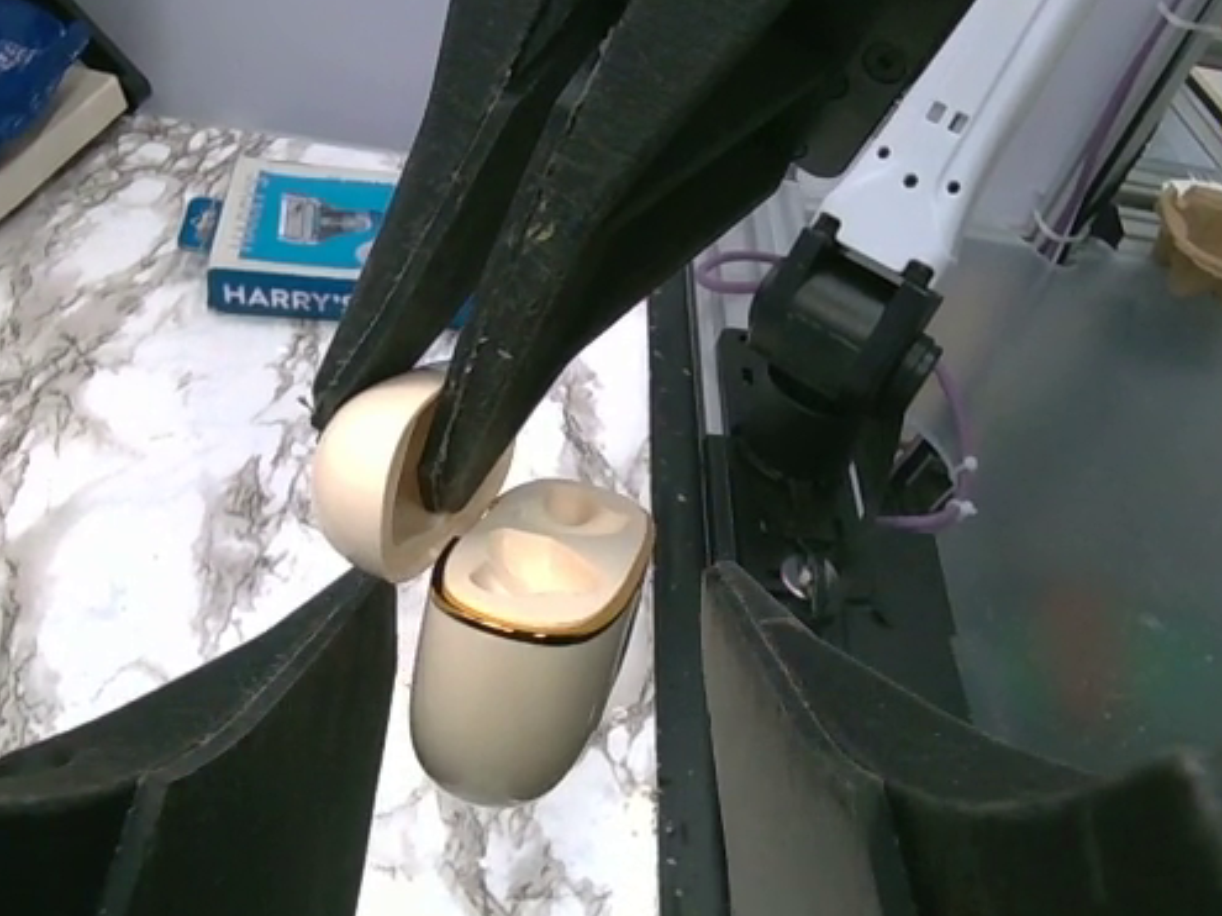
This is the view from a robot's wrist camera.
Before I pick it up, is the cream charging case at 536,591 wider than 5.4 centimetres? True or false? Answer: False.
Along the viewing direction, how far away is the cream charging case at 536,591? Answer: That's 0.113 metres.
